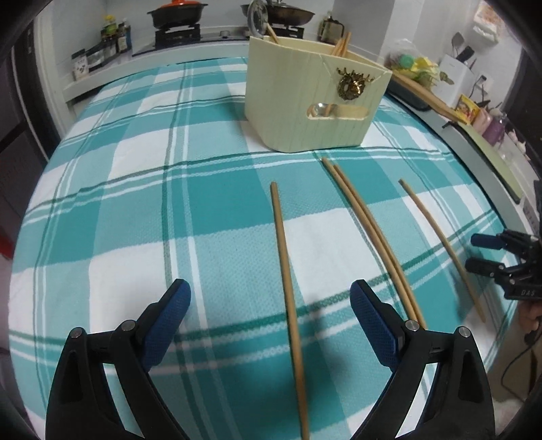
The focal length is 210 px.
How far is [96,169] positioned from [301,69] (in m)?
0.265

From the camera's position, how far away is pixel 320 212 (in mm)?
193

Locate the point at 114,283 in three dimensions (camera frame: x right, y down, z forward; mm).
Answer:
(-126, 48, 131)

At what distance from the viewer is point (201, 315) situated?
13.1 centimetres

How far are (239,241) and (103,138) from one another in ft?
0.939

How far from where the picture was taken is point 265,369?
0.115 meters

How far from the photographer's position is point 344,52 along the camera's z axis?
0.746ft

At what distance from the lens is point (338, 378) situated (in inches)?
4.46

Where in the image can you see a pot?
[176, 13]

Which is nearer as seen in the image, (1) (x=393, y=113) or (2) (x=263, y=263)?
(2) (x=263, y=263)

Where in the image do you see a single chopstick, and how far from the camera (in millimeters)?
(288, 288), 149 millimeters

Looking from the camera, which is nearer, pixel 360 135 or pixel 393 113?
pixel 360 135

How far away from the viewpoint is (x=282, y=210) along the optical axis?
0.623 feet

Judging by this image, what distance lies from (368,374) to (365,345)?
0.082 ft

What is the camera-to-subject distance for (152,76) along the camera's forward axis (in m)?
0.387

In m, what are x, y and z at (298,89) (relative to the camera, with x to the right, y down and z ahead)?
(0.029, -0.129, 0.170)

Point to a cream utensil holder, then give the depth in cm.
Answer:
(314,98), 18.2 cm

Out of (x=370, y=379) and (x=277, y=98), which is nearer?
(x=370, y=379)

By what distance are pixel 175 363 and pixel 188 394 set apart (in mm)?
24

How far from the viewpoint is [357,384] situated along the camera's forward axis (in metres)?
0.110
